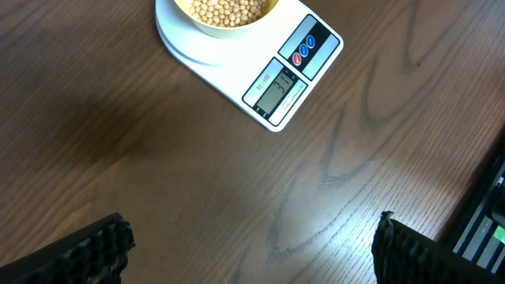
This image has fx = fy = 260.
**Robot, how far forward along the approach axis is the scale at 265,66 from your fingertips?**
24.6 centimetres

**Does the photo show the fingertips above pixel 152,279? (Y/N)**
Y

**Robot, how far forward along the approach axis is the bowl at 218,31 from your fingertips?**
21.1 centimetres

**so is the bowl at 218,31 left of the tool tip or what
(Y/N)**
Y

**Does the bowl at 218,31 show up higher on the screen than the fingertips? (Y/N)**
Y

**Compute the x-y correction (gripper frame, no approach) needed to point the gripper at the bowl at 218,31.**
3.7 centimetres left and 5.9 centimetres up

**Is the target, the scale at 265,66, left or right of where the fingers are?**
right

